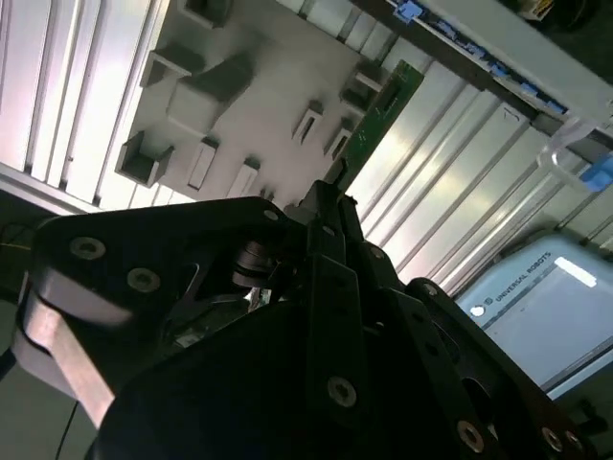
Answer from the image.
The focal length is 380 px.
The photo places the ram @ 379,120 at a depth of 16.2 cm.
From the lens, the tray @ 267,87 is about 35.9 cm away.
Between the spot at 544,385 and the spot at 425,361, the nearer to the camera turns out to be the spot at 425,361.
The estimated depth of the spot at 396,232 from the camera is 44.3 cm.
